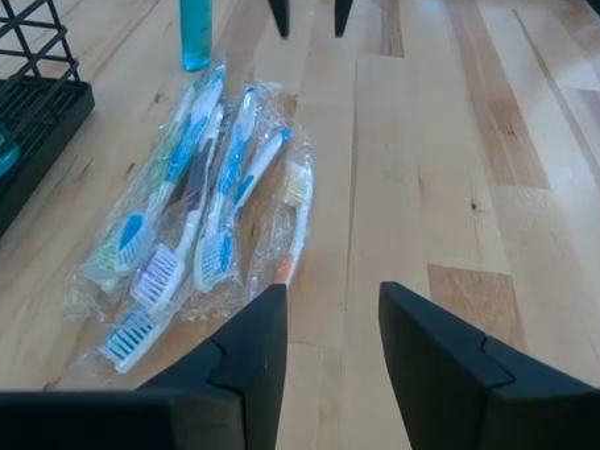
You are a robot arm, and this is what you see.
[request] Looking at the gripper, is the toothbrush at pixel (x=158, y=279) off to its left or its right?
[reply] left
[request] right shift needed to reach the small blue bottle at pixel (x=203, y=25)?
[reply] No
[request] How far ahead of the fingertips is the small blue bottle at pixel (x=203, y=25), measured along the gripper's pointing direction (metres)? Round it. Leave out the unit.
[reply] 0.25
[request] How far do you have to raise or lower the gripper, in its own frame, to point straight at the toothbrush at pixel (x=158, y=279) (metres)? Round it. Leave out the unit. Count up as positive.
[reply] -0.03
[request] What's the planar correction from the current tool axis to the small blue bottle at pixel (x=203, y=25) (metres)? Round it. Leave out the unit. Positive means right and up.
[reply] -0.08, 0.08
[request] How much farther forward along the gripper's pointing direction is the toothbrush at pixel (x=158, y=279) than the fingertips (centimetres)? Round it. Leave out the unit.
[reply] 7
